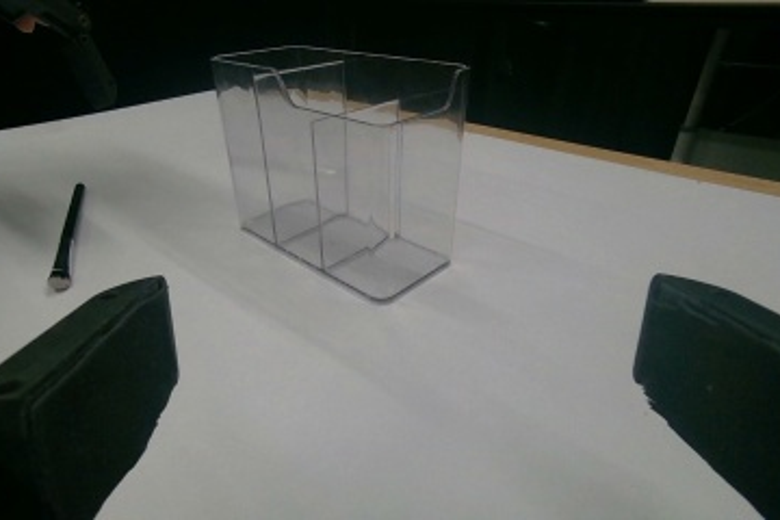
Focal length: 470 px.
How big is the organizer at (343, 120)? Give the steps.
Real size ~ 12.2 cm
Edges: (322, 271), (342, 51)
Apparent size = sqrt((342 - 322)**2 + (271 - 51)**2) = 221 px
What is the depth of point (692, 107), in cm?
133.9
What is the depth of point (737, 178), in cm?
39.3
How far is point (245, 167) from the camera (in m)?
0.263
